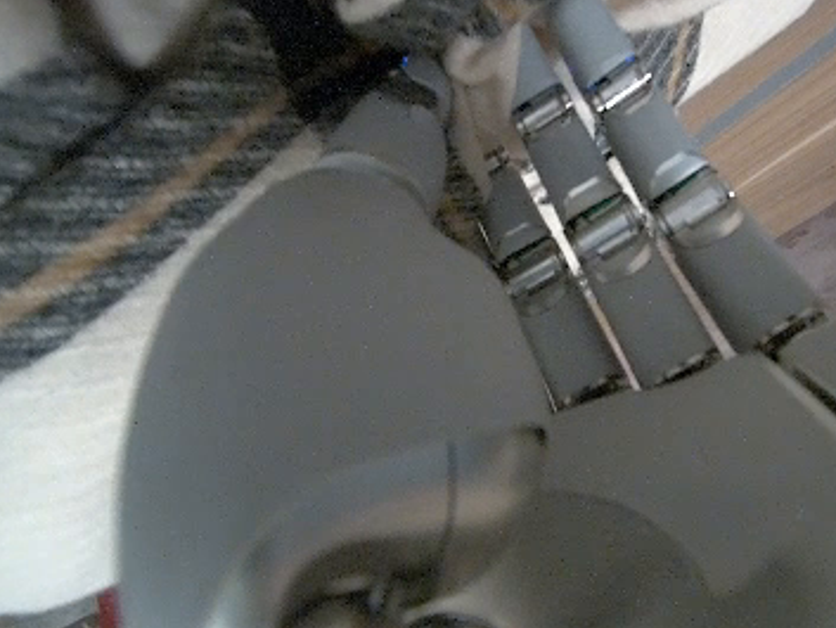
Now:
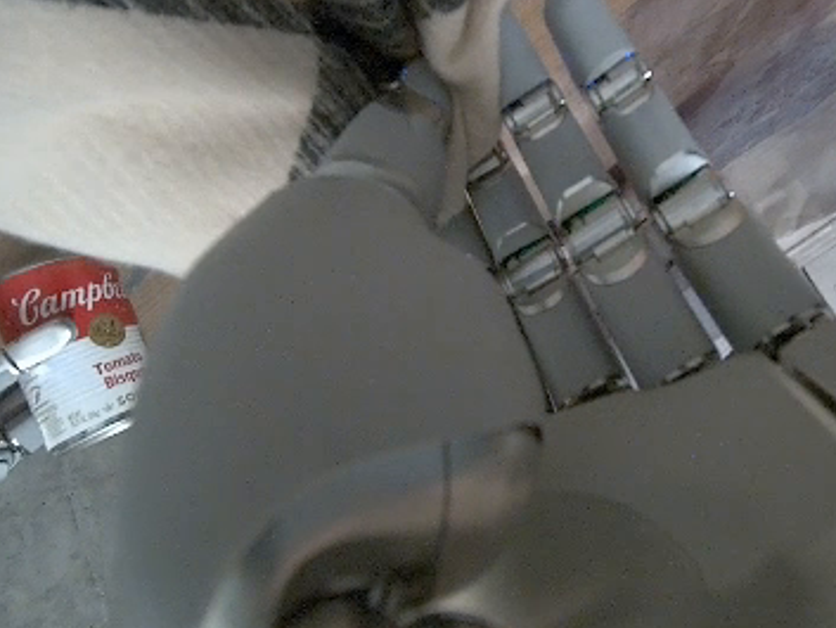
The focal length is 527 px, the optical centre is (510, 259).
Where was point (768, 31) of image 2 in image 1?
out of view
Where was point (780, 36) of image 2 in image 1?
out of view
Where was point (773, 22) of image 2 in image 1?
out of view
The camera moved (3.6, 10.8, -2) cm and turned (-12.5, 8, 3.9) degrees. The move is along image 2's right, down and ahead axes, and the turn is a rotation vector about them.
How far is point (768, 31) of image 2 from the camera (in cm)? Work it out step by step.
Match in image 1: out of view, so can't triangulate
Depth by eye ~ 47.5 cm
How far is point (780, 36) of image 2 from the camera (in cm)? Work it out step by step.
Match in image 1: out of view, so can't triangulate
Depth by eye ~ 46.9 cm
